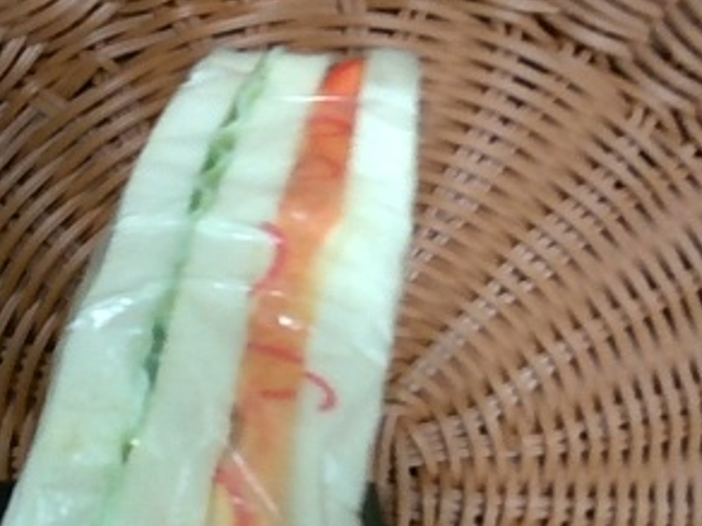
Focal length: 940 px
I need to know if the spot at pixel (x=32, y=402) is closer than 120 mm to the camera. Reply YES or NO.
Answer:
NO
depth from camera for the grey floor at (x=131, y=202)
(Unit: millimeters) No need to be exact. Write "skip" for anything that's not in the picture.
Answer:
skip
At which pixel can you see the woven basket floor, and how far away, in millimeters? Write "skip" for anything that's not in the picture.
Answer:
(x=633, y=118), 216 mm
